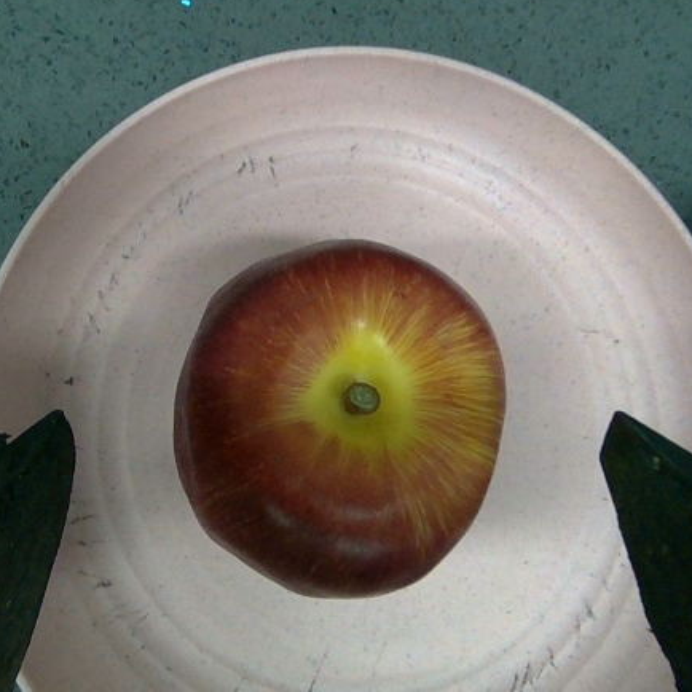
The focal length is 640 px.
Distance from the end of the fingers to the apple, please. 0.9 inches away.
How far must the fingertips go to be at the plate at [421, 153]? I'd put it at 5.3 inches.
